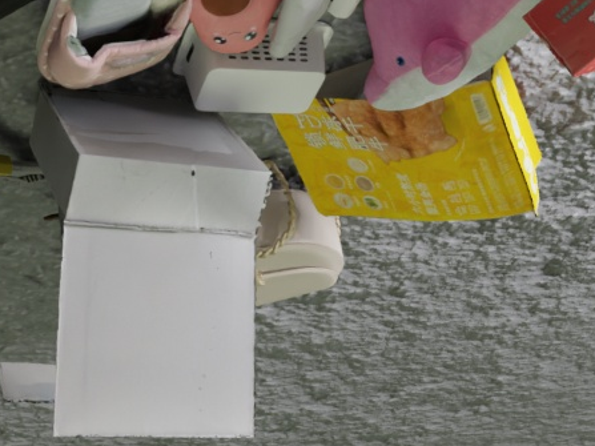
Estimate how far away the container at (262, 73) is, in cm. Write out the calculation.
Endpoints: (173, 68), (326, 68)
Physical size ≈ 13.1 cm
Apparent size = 326 − 173 = 153 px
Focal length ≈ 1220 px
Depth = focal length × physical size / apparent size = 1220 × 13.1 / 153 = 104.5 cm
